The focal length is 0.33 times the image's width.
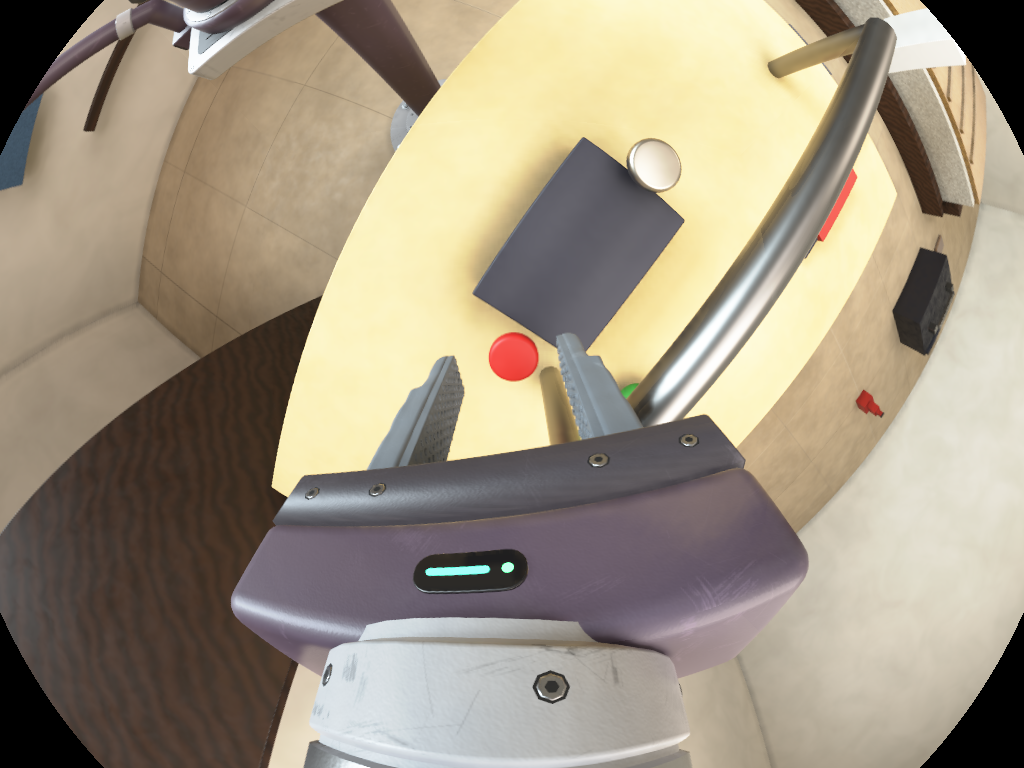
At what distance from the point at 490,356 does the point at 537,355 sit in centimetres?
3.7

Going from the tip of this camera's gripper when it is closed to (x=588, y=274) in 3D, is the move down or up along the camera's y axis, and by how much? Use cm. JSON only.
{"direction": "up", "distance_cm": 7.8}

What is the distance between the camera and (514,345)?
25.8cm

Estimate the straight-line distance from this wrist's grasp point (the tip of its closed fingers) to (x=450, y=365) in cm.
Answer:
3.3

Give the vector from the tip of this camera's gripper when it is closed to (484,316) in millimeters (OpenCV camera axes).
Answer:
(-25, -56, 141)

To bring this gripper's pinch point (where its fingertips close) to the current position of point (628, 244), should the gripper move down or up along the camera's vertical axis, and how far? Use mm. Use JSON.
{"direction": "up", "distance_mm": 103}

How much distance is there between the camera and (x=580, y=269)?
0.258m

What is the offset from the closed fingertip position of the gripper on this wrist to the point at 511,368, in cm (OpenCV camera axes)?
(0.1, -0.2, 8.1)

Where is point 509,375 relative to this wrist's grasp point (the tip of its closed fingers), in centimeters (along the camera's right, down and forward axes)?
(0.0, 0.4, 8.4)

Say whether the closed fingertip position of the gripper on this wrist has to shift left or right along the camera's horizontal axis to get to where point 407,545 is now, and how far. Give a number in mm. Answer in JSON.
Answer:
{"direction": "left", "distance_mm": 17}

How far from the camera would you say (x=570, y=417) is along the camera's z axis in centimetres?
26.2

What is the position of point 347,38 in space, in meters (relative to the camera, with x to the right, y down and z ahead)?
(-0.247, -0.519, 0.270)

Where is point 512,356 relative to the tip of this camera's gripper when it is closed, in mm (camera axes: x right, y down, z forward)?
(2, -11, 76)

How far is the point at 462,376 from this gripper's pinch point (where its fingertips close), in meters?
0.177

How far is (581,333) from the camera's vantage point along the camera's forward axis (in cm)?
28.2

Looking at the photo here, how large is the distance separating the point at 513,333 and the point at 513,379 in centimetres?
3.7

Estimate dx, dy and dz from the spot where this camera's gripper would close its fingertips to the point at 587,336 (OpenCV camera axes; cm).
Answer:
(6.7, -3.0, 9.8)

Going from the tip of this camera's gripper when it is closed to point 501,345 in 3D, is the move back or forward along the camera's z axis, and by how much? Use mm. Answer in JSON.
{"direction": "forward", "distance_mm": 72}

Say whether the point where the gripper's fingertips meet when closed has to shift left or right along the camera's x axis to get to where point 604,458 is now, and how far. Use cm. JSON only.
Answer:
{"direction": "right", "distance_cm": 2.1}

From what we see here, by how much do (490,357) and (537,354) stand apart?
3.7cm
